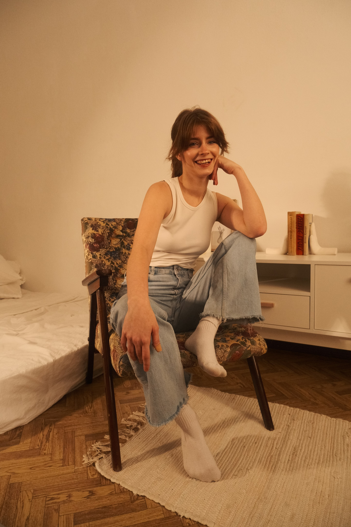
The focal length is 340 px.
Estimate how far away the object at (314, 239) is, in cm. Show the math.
Opposite edges: (310, 225), (336, 254)
Physical span ≈ 19.2 cm
Apparent span = √((336 - 310)² + (254 - 225)²) = 39 px
Distance = focal length × physical span / apparent span = 340 × 19.2 / 39 = 167.4 cm
